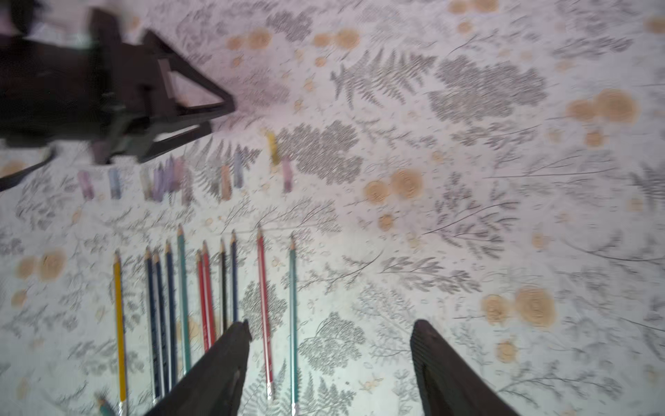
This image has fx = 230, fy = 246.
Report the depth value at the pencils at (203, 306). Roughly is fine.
28 cm.
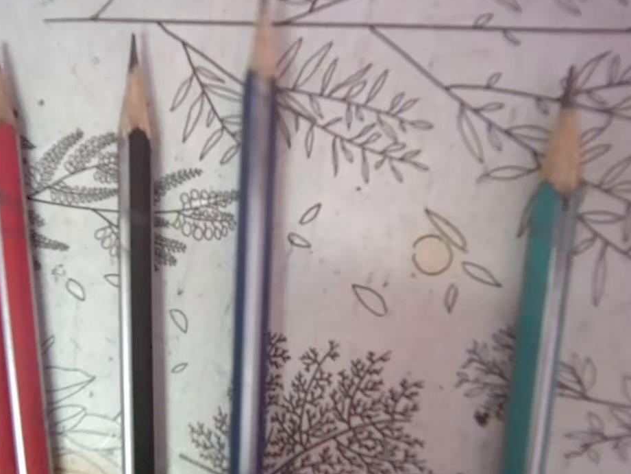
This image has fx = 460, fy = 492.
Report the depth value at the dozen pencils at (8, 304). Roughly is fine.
9 cm.
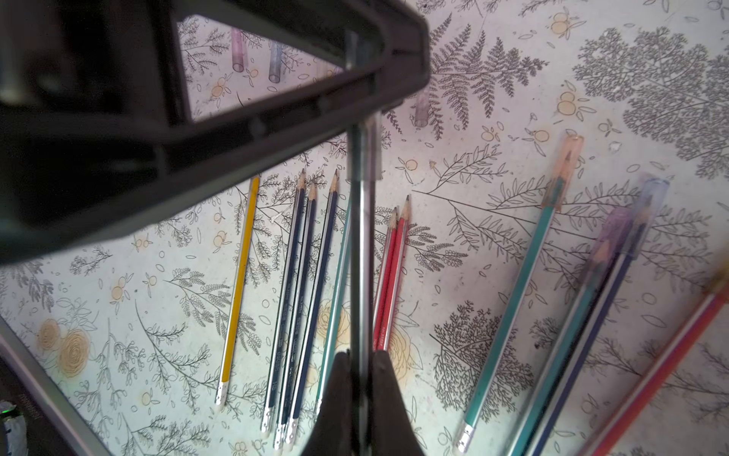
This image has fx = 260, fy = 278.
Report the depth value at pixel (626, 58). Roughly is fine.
17 cm.
